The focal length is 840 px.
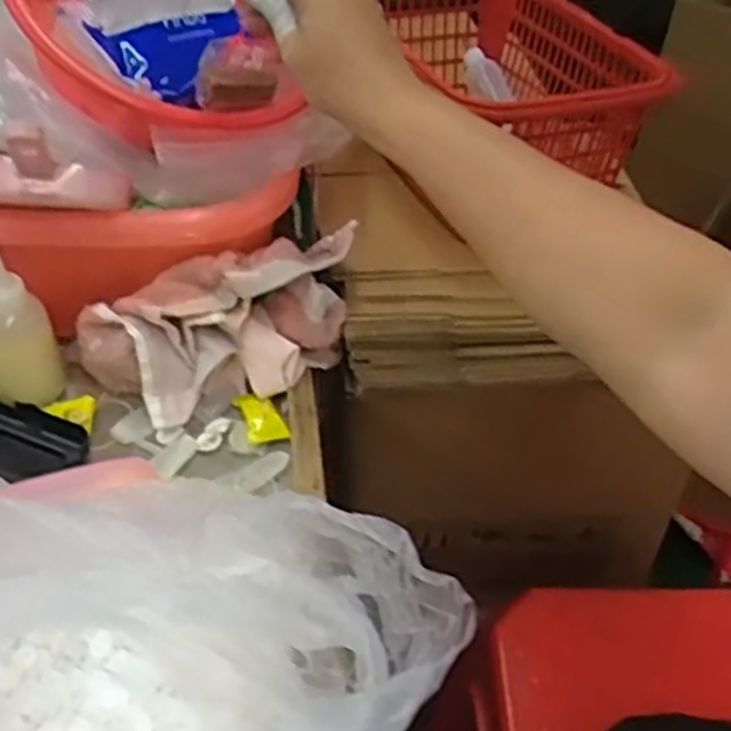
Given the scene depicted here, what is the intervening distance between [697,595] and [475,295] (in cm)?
33.5

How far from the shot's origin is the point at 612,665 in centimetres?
66.7

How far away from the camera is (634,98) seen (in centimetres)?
59.5

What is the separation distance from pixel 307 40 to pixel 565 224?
18.3 cm

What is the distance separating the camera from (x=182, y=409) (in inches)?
24.28

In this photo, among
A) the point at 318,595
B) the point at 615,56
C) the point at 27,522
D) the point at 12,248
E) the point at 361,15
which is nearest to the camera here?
the point at 27,522

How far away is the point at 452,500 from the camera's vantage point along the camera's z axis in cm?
81.8

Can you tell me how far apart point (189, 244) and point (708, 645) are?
1.703 feet

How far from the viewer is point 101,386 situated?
2.105ft

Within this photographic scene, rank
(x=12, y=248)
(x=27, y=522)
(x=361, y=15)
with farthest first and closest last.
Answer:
(x=12, y=248)
(x=361, y=15)
(x=27, y=522)

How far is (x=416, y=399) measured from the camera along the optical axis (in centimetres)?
66.2

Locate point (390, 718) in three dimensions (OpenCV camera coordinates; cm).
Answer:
(1.1, 15.7, 37.4)

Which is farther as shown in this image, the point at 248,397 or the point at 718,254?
the point at 248,397

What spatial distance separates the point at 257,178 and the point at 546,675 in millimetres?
450

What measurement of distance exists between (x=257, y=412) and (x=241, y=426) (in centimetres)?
1.5

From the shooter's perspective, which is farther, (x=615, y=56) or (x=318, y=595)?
(x=615, y=56)

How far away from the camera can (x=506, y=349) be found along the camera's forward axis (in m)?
0.635

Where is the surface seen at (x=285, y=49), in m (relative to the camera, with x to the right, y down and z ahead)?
(-0.045, -0.180, 0.479)

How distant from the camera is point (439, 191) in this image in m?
0.452

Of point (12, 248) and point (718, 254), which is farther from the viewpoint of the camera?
point (12, 248)

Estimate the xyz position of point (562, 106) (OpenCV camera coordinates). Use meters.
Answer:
(0.139, -0.182, 0.582)

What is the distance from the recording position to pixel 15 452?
0.607m

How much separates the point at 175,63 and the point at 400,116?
238mm
